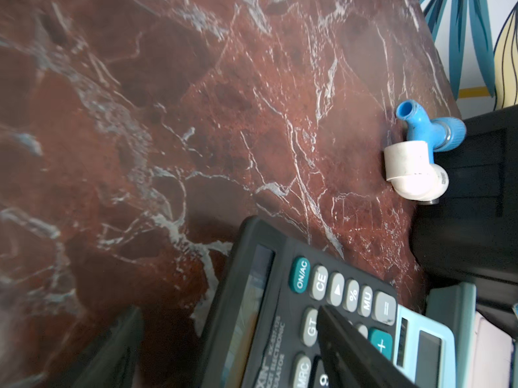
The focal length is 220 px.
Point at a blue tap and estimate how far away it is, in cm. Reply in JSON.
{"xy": [442, 131], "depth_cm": 24.3}
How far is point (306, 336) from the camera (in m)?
0.115
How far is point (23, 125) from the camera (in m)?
0.084
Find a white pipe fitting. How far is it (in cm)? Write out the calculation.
Position in the image: (418, 179)
Edge pixels: (395, 144), (432, 200)
Apparent size = √((432 - 395)² + (200 - 144)²) = 67 px
Physical size ≈ 6.7 cm
Depth = focal length · physical size / apparent size = 220 · 6.7 / 67 = 22.0 cm
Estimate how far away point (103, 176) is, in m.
0.097
